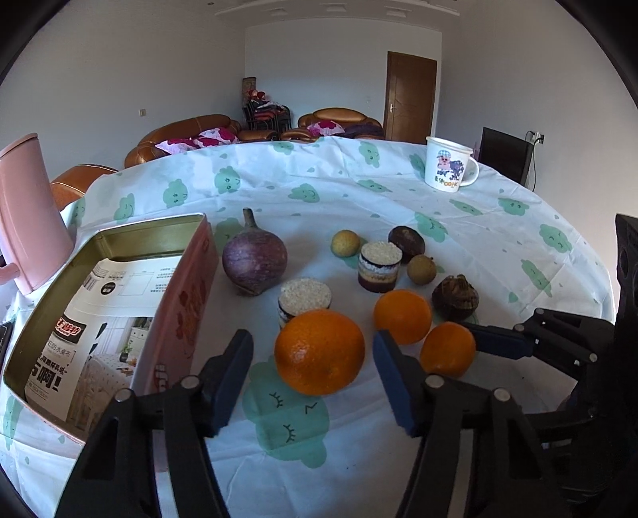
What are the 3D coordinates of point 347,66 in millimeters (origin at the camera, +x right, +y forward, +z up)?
(597, 3025, 3518)

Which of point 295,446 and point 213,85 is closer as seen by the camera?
point 295,446

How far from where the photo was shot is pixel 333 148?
0.421 meters

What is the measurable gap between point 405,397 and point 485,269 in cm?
20.8

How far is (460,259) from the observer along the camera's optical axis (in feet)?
0.741

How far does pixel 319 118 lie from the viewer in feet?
11.116

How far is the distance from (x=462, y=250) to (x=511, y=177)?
1.681m

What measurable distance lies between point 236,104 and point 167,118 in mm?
1695

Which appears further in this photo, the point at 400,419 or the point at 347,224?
the point at 347,224

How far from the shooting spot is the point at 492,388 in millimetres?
119

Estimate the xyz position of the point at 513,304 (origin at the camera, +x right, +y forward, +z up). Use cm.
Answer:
(19.4, 17.4, -3.0)

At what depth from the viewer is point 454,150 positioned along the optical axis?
350 millimetres

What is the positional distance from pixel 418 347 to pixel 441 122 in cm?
441.5

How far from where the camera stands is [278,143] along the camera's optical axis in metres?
0.405

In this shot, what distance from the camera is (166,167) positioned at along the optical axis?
1.146ft

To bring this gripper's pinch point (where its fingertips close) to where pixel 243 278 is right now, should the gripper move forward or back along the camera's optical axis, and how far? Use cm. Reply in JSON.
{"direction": "forward", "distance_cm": 4.1}

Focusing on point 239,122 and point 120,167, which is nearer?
point 120,167

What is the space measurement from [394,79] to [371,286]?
4.548m

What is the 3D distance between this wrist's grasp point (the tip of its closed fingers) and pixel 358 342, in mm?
28

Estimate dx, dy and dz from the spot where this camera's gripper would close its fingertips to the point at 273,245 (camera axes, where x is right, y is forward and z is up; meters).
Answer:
(-0.028, 0.046, 0.055)

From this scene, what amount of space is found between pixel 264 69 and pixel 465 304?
16.346 ft

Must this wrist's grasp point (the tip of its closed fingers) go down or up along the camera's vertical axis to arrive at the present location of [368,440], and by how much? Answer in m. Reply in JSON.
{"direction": "down", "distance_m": 0.054}

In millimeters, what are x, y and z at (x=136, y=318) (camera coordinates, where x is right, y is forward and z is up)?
(-144, 159, -38)

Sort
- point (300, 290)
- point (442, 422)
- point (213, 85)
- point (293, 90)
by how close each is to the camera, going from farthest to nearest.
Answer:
point (293, 90) → point (213, 85) → point (300, 290) → point (442, 422)

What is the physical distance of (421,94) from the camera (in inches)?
119.99

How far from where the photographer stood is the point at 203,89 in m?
2.559

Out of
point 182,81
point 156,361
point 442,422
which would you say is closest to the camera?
point 442,422
